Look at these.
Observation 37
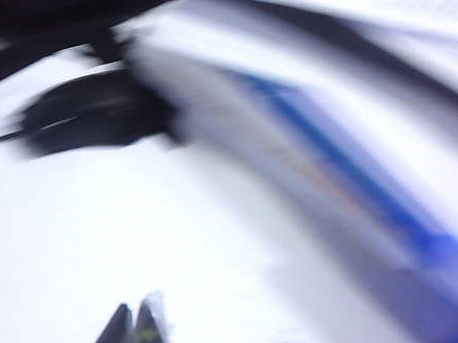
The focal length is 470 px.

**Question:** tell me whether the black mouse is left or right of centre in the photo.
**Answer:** left

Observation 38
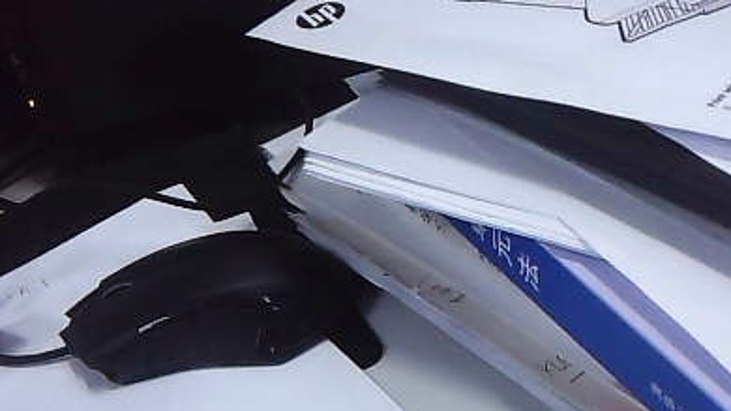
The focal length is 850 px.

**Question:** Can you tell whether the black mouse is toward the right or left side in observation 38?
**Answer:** left

